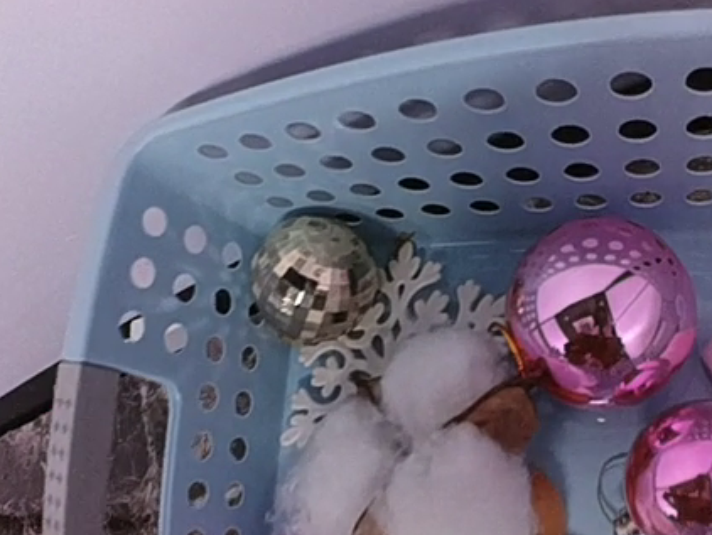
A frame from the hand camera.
Q1. From the camera, which is not to the right of the other, the white snowflake or the shiny pink bauble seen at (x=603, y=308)?
a) the white snowflake
b) the shiny pink bauble
A1. a)

Q2. Which way would you flick the white snowflake, left or right from the camera's view, to widen its gap to the shiny pink bauble?
a) right
b) left
A2. b)

